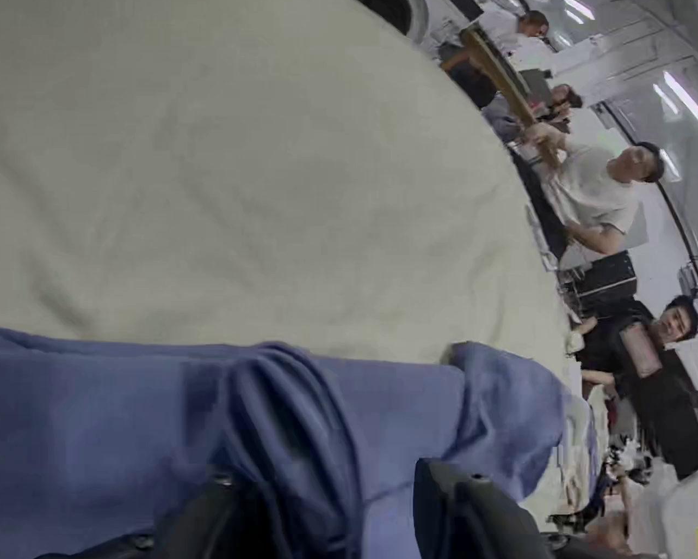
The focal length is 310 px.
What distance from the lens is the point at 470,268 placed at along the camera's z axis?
316mm

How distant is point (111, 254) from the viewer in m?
0.097

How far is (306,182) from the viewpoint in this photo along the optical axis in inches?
7.29

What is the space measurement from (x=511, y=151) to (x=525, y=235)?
1033 mm

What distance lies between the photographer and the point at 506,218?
51.9cm

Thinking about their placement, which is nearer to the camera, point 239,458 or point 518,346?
point 239,458

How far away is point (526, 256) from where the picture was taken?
551 millimetres

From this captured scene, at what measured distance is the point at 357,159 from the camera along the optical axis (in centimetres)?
23.5

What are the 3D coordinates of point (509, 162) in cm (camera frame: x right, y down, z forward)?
(53.3, -40.9, 92.1)

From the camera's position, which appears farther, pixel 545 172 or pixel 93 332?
pixel 545 172

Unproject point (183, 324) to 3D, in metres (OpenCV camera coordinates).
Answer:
(-0.064, 0.016, 0.107)

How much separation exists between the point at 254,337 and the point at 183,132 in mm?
113

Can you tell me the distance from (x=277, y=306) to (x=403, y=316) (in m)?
0.096

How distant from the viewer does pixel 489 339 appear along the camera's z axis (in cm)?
30.0

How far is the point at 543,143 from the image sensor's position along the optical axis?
136.9 cm

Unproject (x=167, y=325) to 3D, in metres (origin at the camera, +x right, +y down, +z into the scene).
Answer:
(-0.068, 0.015, 0.103)

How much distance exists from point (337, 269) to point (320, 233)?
0.023 meters

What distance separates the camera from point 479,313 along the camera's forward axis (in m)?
0.297

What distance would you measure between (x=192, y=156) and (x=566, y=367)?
780 mm

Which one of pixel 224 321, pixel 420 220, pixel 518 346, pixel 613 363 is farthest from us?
pixel 613 363

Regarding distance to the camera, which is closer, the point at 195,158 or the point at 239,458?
the point at 239,458

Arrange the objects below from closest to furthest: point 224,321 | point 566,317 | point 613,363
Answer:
point 224,321
point 566,317
point 613,363

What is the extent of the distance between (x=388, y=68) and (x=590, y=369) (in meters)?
1.530
